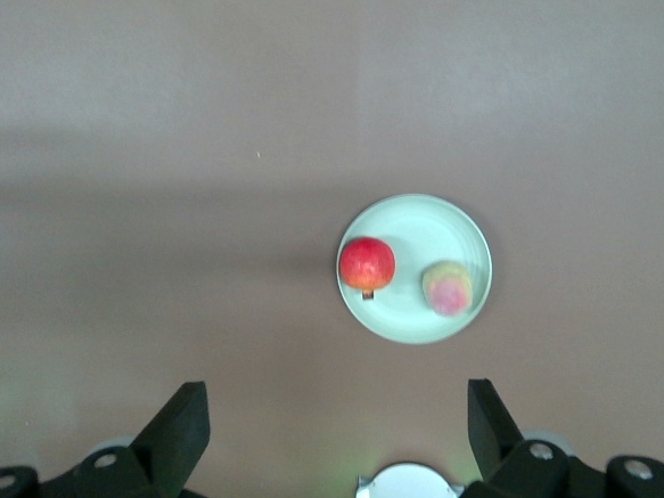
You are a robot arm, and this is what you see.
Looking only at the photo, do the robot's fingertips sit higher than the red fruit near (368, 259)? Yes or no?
No.
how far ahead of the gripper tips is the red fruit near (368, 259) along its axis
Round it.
44 centimeters.
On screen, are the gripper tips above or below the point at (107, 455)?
Above.
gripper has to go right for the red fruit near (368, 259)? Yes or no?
Yes.
